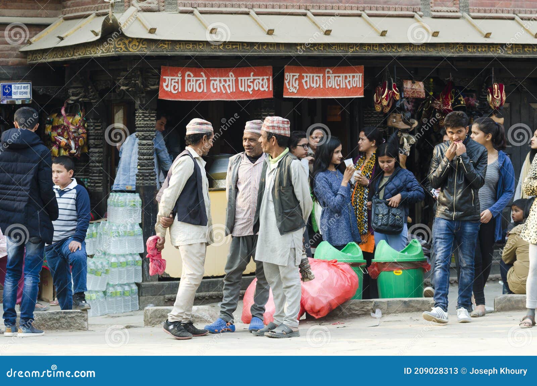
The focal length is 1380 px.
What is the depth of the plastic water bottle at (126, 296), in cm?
1698.2
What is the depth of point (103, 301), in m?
16.849
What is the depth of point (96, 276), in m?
16.969
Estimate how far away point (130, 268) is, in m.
17.022
